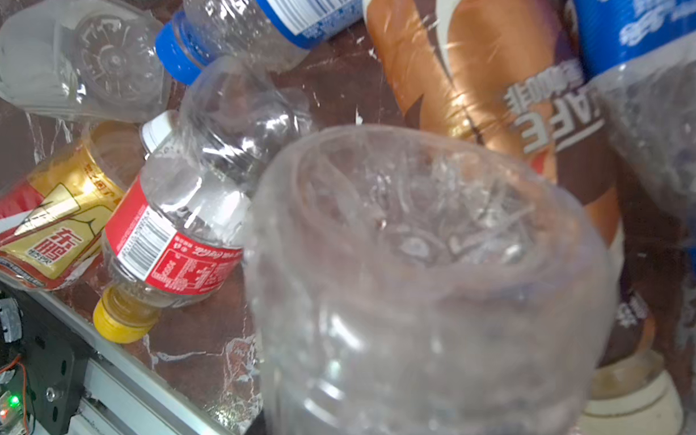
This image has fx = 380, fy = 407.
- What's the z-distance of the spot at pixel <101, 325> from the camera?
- 21 centimetres
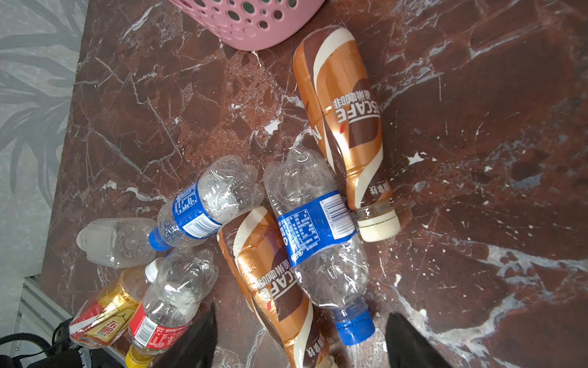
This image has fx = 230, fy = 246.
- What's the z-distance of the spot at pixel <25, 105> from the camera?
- 53 centimetres
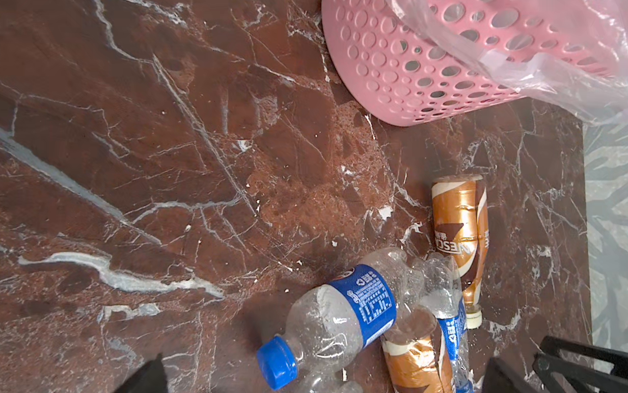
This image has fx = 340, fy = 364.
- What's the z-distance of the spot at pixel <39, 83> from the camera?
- 22 centimetres
